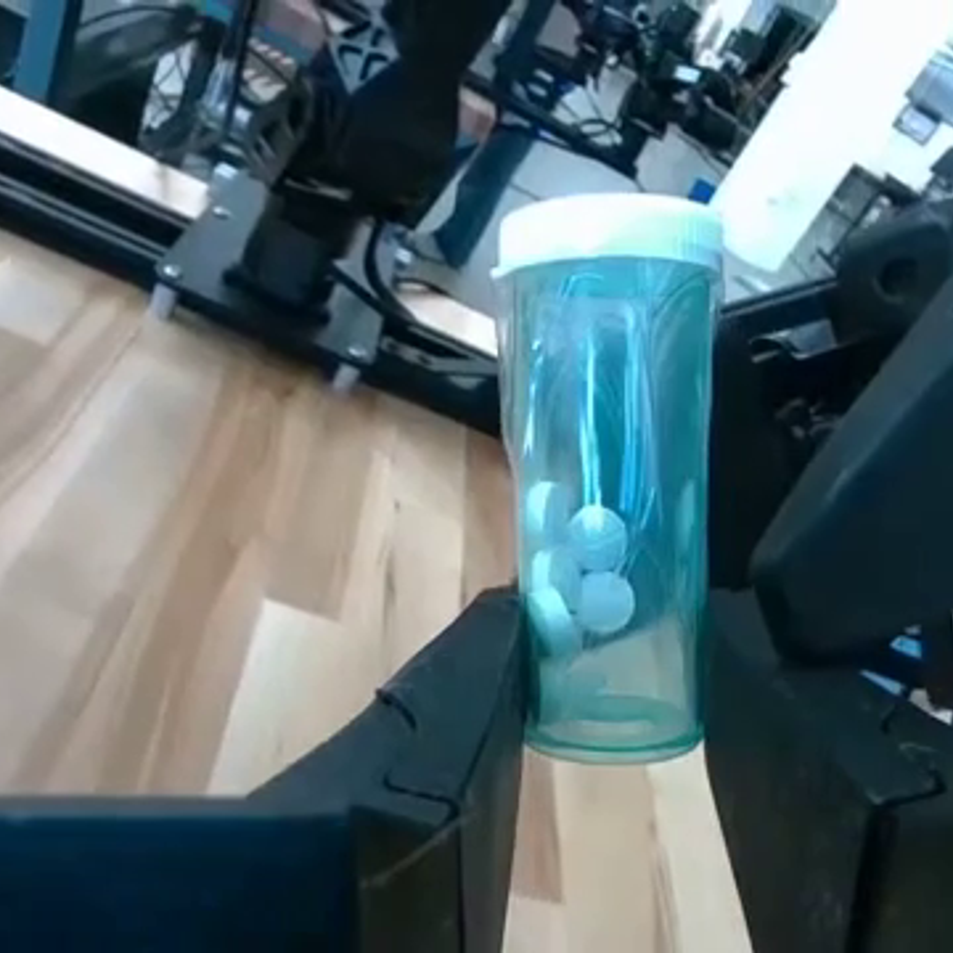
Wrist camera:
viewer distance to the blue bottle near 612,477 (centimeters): 10.0
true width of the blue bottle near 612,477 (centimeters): 2.3
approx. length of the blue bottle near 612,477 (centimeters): 6.6
